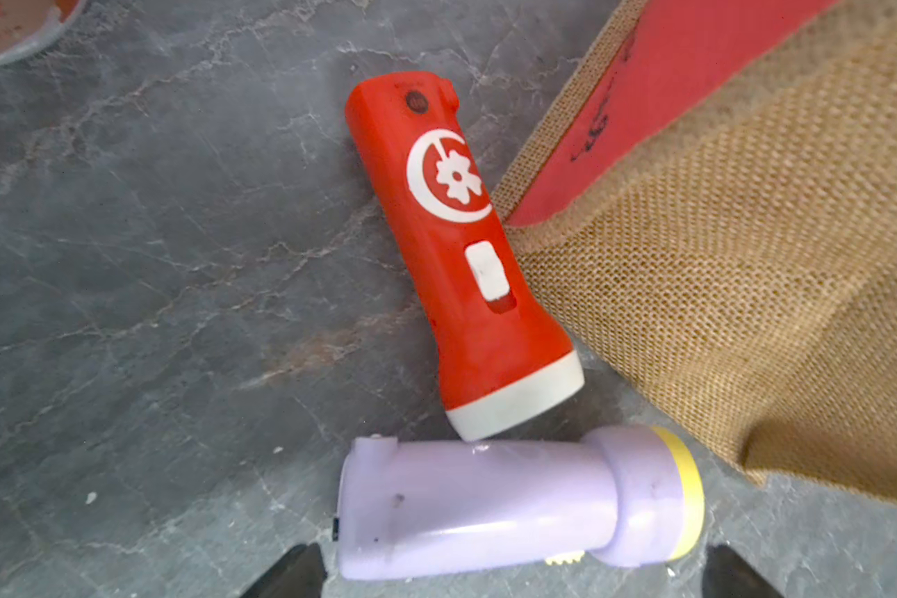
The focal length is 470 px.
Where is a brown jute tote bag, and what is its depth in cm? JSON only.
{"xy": [838, 197], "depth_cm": 11.6}
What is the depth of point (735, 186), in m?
0.123
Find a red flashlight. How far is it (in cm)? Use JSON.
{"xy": [510, 368], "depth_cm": 14.3}
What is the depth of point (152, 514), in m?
0.134
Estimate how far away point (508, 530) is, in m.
0.143
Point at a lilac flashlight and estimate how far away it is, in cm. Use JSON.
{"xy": [440, 507], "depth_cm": 13.5}
